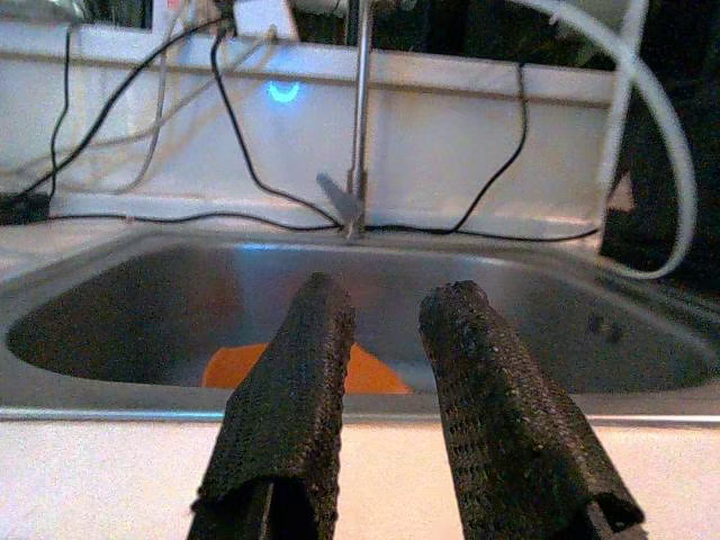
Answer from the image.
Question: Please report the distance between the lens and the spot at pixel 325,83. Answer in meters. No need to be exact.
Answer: 0.58

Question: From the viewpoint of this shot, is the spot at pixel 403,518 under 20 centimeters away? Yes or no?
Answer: yes

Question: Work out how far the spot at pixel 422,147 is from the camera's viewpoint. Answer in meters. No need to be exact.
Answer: 0.61

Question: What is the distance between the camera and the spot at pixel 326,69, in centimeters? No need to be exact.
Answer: 57

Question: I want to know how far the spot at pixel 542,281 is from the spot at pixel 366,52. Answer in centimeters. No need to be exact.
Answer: 33

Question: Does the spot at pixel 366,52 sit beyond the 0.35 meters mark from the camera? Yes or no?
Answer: yes

